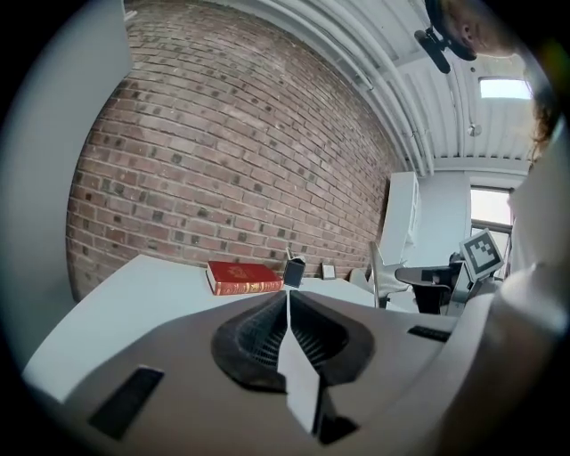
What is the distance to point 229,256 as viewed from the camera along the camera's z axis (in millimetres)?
560

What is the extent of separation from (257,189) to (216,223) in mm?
230

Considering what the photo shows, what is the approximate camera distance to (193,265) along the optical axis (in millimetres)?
482

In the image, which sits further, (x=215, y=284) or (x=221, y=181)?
(x=221, y=181)

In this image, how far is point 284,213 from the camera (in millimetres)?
670

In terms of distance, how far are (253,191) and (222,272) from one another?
0.36m

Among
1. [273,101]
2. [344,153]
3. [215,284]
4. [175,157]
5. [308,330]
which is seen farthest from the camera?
[344,153]

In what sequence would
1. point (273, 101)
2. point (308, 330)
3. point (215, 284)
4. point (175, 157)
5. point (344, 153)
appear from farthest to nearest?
1. point (344, 153)
2. point (273, 101)
3. point (175, 157)
4. point (215, 284)
5. point (308, 330)

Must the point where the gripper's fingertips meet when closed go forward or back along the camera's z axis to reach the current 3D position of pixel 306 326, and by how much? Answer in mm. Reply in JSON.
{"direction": "back", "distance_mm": 27}

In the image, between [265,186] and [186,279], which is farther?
[265,186]

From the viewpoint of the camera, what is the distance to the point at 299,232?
73.1cm

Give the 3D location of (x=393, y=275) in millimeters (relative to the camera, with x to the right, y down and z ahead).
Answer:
(214, 96, 215)

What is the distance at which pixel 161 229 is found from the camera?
0.41 meters

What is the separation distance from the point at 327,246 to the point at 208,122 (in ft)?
3.04

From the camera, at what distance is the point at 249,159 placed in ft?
1.79

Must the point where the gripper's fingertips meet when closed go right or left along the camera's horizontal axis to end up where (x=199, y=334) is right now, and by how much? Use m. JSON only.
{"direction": "left", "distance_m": 0.048}

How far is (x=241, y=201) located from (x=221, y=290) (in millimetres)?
360

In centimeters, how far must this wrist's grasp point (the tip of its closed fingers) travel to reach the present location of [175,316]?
31.0

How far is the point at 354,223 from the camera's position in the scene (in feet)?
3.25

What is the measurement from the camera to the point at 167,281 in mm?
317

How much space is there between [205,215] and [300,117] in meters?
0.72

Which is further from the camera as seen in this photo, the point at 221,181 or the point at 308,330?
the point at 221,181

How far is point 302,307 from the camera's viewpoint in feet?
0.29

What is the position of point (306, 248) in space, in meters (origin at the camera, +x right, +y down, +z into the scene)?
(0.127, 0.122, 0.773)

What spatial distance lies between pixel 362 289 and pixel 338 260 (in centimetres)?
26.8

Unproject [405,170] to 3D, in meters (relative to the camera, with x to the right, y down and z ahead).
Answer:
(1.991, -0.939, 1.681)

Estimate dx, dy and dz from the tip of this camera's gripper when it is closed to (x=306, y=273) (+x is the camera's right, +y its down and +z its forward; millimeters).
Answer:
(127, 236, 693)
